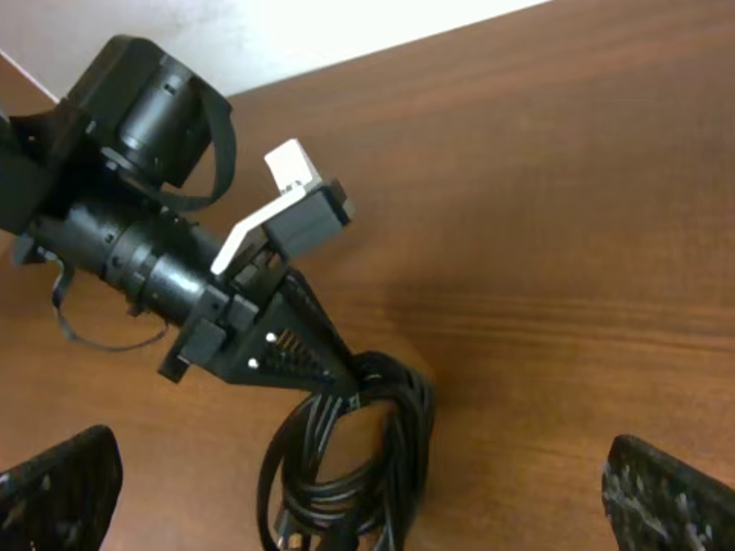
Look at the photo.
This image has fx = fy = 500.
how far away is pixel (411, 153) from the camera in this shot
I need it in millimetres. Depth: 501 millimetres.
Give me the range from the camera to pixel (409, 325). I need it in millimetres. I'd say 376 millimetres.
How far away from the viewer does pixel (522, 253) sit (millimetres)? Approximately 366 millimetres.
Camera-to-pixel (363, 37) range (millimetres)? Its depth is about 643 millimetres.
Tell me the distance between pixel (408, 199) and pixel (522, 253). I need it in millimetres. About 134 millimetres apart.
